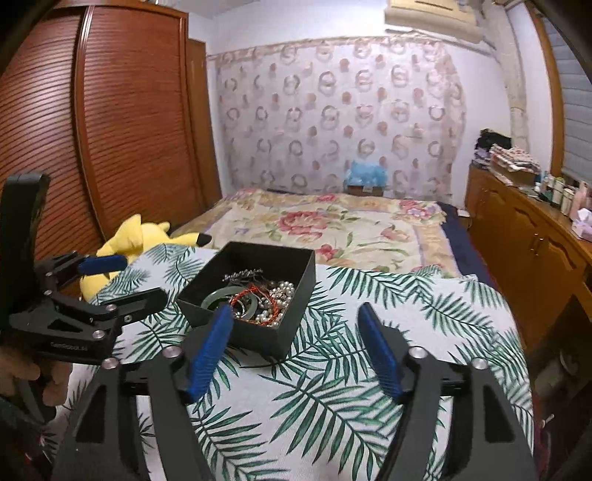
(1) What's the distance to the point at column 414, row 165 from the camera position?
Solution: 1.70 meters
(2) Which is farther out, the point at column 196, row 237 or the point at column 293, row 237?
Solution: the point at column 293, row 237
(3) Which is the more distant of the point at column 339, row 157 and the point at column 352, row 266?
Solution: the point at column 339, row 157
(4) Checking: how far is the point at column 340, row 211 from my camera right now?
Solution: 1.22 meters
